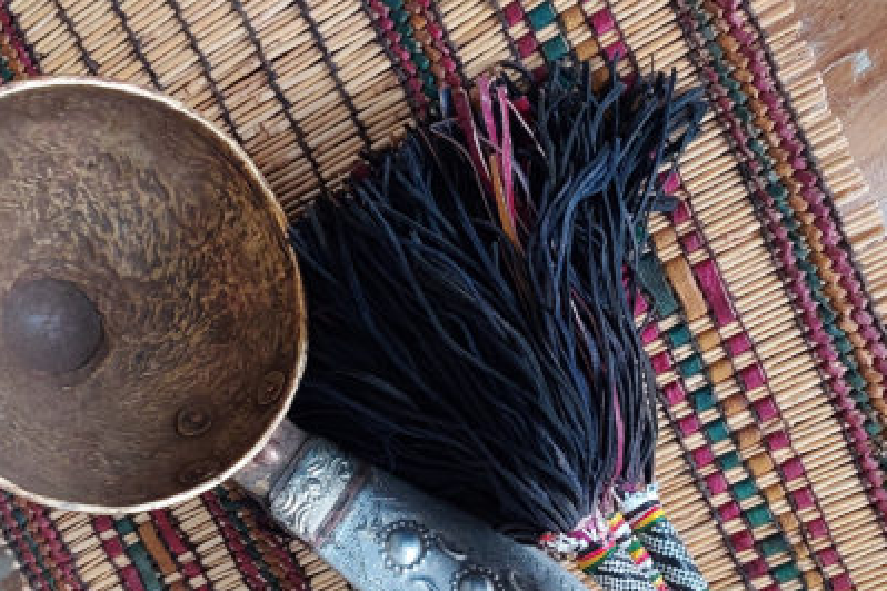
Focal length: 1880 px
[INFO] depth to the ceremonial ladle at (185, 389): 65.4 cm.
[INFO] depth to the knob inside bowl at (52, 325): 64.8 cm.
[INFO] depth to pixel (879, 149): 71.4 cm.
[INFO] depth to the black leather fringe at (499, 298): 62.4 cm.
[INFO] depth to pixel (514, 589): 64.0 cm.
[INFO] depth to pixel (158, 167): 64.0 cm.
